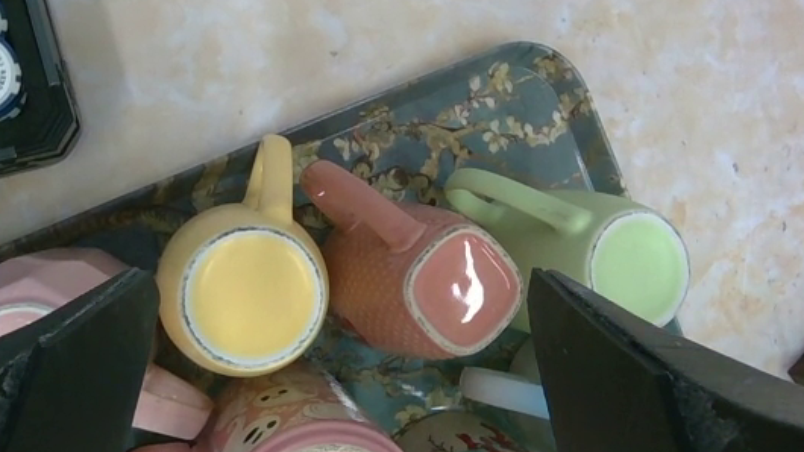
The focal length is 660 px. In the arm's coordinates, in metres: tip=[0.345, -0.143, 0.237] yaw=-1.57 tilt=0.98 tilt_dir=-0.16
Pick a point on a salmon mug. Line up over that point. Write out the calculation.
Salmon mug: pixel (425, 278)
Going straight down, the gripper lands at: (271, 276)
Error right in the image ≈ 0.064 m
Error up in the image ≈ -0.001 m
Image right, in the arm's axes = (cos(yaw), sin(yaw)) = (cos(-1.57), sin(-1.57)) = (0.001, -1.000)
Image up, in the arm's axes = (-sin(yaw), cos(yaw)) = (1.000, 0.001)
Move = error right × image right + error up × image up = 0.064 × (0.001, -1.000) + (-0.001) × (1.000, 0.001) = (-0.001, -0.064) m
Goal = tip + move = (0.345, -0.143) + (-0.001, -0.064) = (0.344, -0.207) m
Distance to move = √((-0.001)² + (-0.064)²) = 0.064 m
Already lined up (within 0.02 m)? 0.064 ≥ 0.02, so no
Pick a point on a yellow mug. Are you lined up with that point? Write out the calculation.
Yellow mug: pixel (241, 278)
Going straight down, the gripper lands at: (271, 276)
Error right in the image ≈ -0.011 m
Error up in the image ≈ -0.001 m
Image right, in the arm's axes = (cos(yaw), sin(yaw)) = (cos(-1.57), sin(-1.57)) = (0.001, -1.000)
Image up, in the arm's axes = (-sin(yaw), cos(yaw)) = (1.000, 0.001)
Move = error right × image right + error up × image up = -0.011 × (0.001, -1.000) + (-0.001) × (1.000, 0.001) = (-0.001, 0.011) m
Goal = tip + move = (0.345, -0.143) + (-0.001, 0.011) = (0.344, -0.132) m
Distance to move = √((-0.001)² + 0.011²) = 0.011 m
Lined up (within 0.02 m)? 0.011 < 0.02, so yes
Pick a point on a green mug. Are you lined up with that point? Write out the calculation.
Green mug: pixel (590, 235)
Going straight down, the gripper lands at: (271, 276)
Error right in the image ≈ 0.144 m
Error up in the image ≈ 0.018 m
Image right, in the arm's axes = (cos(yaw), sin(yaw)) = (cos(-1.57), sin(-1.57)) = (0.001, -1.000)
Image up, in the arm's axes = (-sin(yaw), cos(yaw)) = (1.000, 0.001)
Move = error right × image right + error up × image up = 0.144 × (0.001, -1.000) + 0.018 × (1.000, 0.001) = (0.018, -0.144) m
Goal = tip + move = (0.345, -0.143) + (0.018, -0.144) = (0.363, -0.287) m
Distance to move = √(0.018² + (-0.144)²) = 0.145 m
Lined up (within 0.02 m)? 0.145 ≥ 0.02, so no
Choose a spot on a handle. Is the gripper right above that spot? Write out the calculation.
Handle: pixel (345, 197)
Going straight down, the gripper lands at: (271, 276)
Error right in the image ≈ 0.038 m
Error up in the image ≈ 0.035 m
Image right, in the arm's axes = (cos(yaw), sin(yaw)) = (cos(-1.57), sin(-1.57)) = (0.001, -1.000)
Image up, in the arm's axes = (-sin(yaw), cos(yaw)) = (1.000, 0.001)
Move = error right × image right + error up × image up = 0.038 × (0.001, -1.000) + 0.035 × (1.000, 0.001) = (0.035, -0.038) m
Goal = tip + move = (0.345, -0.143) + (0.035, -0.038) = (0.380, -0.181) m
Distance to move = √(0.035² + (-0.038)²) = 0.052 m
Lined up (within 0.02 m)? 0.052 ≥ 0.02, so no
